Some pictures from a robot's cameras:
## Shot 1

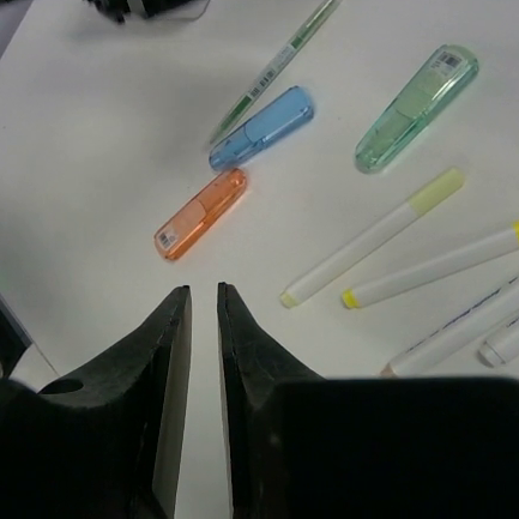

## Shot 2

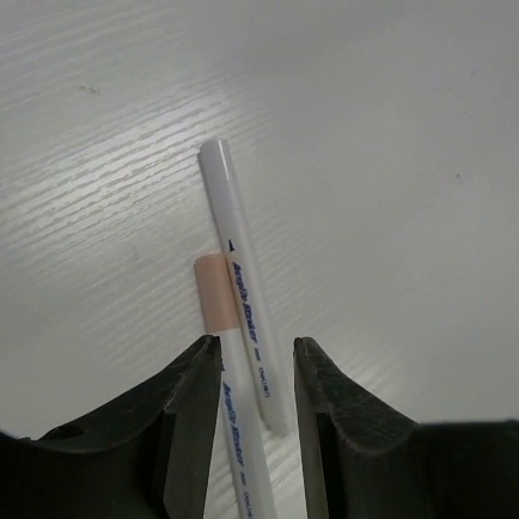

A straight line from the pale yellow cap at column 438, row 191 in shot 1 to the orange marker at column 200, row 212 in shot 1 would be 16 centimeters long.
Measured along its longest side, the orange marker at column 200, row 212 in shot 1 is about 9 centimeters.
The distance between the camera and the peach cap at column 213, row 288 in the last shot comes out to 18 centimeters.
